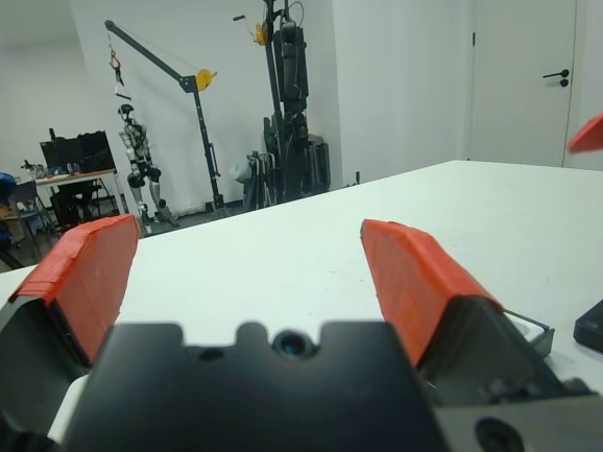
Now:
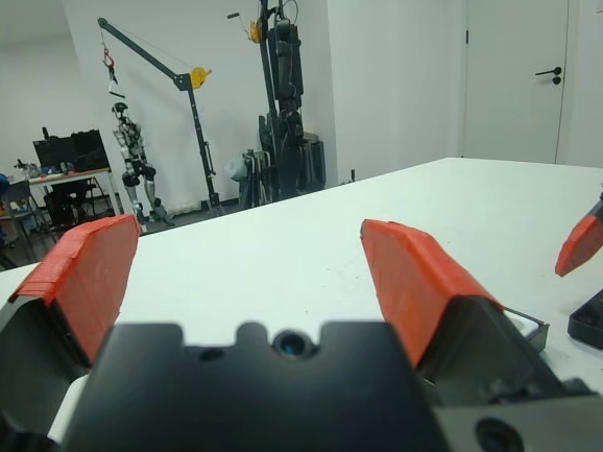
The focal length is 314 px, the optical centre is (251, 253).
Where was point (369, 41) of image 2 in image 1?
[375, 43]
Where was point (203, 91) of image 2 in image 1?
[209, 93]
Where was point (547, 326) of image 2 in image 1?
[552, 330]
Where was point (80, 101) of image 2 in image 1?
[87, 103]
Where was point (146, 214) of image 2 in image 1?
[151, 215]
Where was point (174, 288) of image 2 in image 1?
[177, 289]
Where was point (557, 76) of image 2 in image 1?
[565, 79]
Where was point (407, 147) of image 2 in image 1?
[412, 150]
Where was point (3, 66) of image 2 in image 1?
[11, 67]
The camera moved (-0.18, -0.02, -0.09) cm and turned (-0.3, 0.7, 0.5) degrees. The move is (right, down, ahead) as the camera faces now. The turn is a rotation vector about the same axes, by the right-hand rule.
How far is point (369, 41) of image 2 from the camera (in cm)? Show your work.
Same point in image 1: (375, 43)
Lens distortion: small
With the camera's turn undone = (375, 43) rotated by (0.3, -0.7, -0.5) degrees = (369, 41)
Shift in x = 369 - 369 = 0 px, too small to triangulate
Estimated depth ≈ 214.5 cm
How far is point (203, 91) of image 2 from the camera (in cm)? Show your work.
Same point in image 1: (209, 93)
Lens distortion: small
With the camera's turn undone = (209, 93) rotated by (0.3, -0.7, -0.5) degrees = (204, 91)
Shift in x = 204 - 203 = 1 px, too small to triangulate
Estimated depth ≈ 289.5 cm
